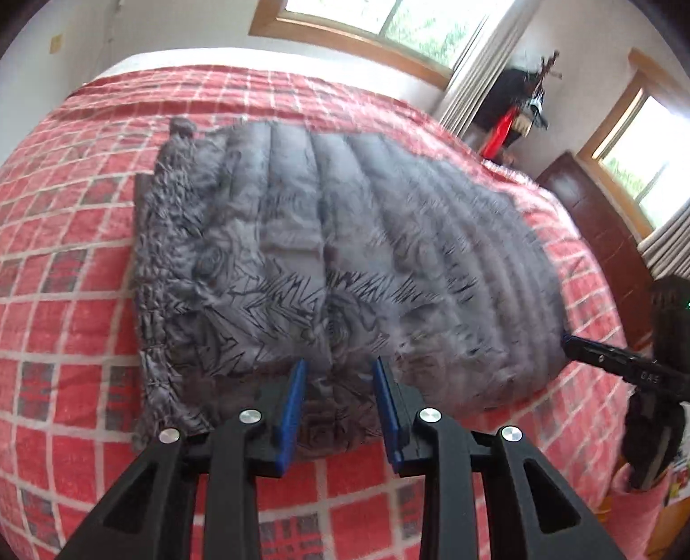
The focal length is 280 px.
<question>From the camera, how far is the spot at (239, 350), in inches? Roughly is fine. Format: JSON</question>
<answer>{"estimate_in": 4}</answer>
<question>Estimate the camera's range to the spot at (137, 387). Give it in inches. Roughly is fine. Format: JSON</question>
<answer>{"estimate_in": 5}</answer>
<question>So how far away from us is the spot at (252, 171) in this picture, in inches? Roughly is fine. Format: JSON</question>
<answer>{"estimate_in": 6}</answer>
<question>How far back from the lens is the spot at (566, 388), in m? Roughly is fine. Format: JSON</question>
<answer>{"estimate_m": 0.26}</answer>
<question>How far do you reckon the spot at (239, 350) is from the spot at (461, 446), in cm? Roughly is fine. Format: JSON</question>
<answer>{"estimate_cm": 9}</answer>
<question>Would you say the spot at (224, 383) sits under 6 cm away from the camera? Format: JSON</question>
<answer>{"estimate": false}</answer>
